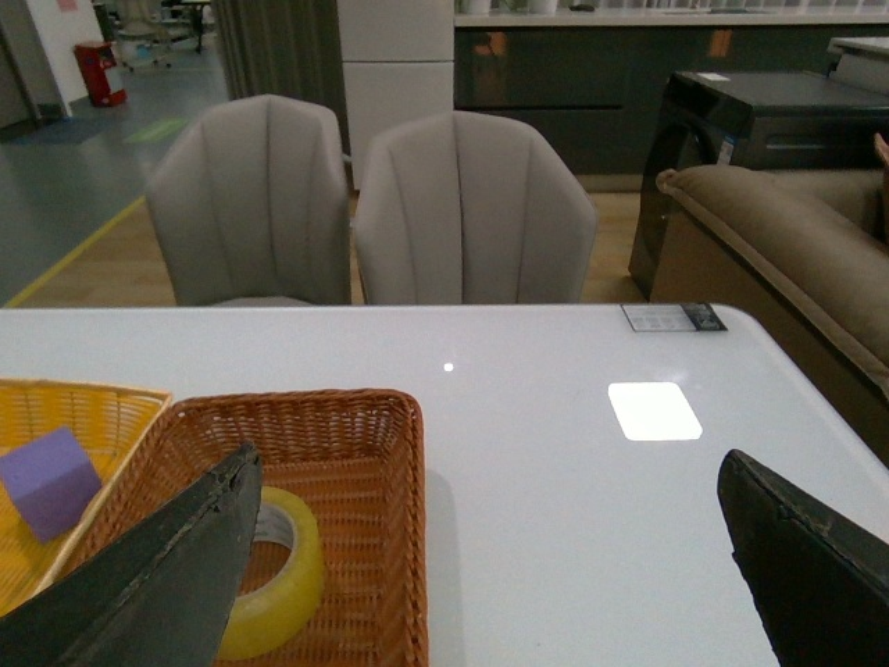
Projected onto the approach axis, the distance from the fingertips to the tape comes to 5.8 in.
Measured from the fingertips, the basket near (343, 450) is 17.5 in away.
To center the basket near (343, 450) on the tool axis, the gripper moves 4.1 in to the left and 11.2 in down.
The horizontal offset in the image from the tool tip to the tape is 4.8 in to the left.
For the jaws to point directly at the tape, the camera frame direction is down.
